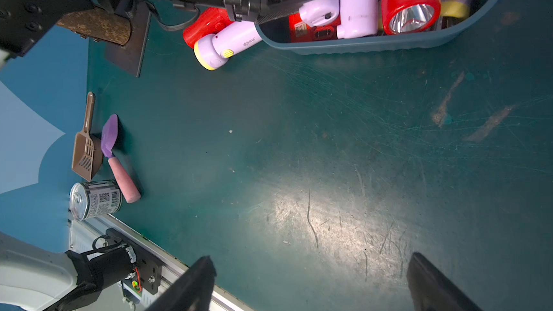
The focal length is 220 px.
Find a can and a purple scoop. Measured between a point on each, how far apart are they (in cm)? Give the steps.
Can: pixel (95, 198), depth ≈ 46.1 cm
Purple scoop: pixel (110, 129), depth ≈ 49.8 cm
Gap in the image plane ≈ 13.9 cm
Depth gap = 49.8 − 46.1 = 3.7 cm
Distance = √(gap in the image plane² + depth gap²) = √(13.9² + 3.7²) = 14.4 cm
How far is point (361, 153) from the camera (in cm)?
27.9
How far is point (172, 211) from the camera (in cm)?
43.2
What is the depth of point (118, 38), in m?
0.45
